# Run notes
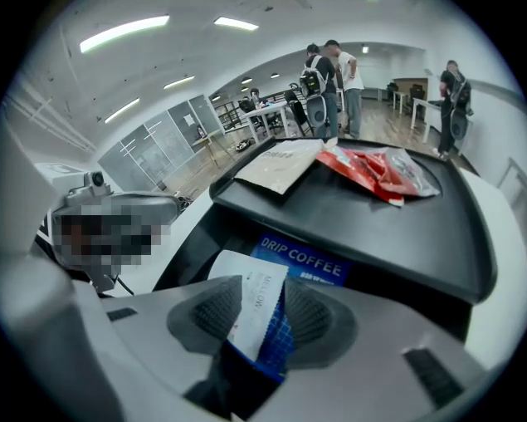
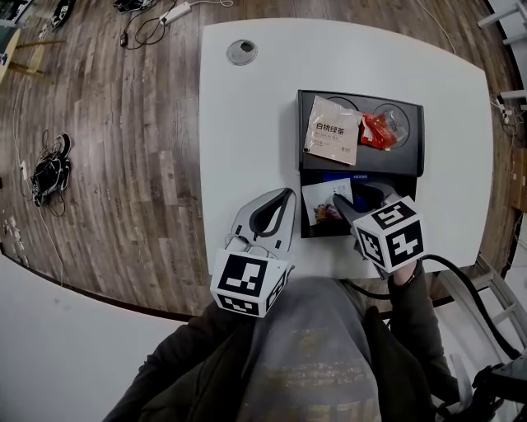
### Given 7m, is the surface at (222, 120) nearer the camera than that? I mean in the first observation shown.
yes

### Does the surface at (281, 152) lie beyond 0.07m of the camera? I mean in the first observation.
yes

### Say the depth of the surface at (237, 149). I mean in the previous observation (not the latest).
2.8m

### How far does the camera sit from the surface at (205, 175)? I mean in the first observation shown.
2.6m

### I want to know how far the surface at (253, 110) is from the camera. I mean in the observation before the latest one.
2.2m

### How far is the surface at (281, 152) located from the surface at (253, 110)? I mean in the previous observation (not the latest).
2.8m

